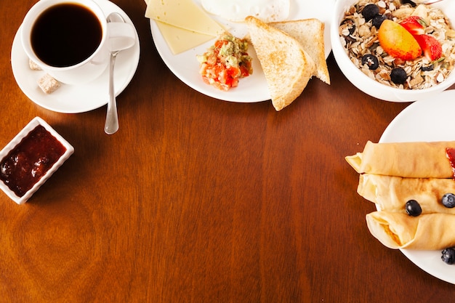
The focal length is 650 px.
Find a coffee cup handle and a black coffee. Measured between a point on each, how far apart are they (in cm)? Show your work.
Coffee cup handle: pixel (120, 35), depth ≈ 68.3 cm
Black coffee: pixel (65, 35), depth ≈ 68.6 cm
Difference across the image ≈ 5.8 cm
Depth difference = 68.6 - 68.3 = 0.3 cm
Straight-line distance = √(difference across the image² + depth difference²) = √(5.8² + 0.3²) = 5.8 cm
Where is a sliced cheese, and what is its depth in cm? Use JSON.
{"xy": [181, 38], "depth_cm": 72.5}
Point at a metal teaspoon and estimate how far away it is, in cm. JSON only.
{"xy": [113, 102], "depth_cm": 68.5}
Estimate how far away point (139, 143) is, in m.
0.706
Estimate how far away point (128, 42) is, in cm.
69.5
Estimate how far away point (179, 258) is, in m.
0.673
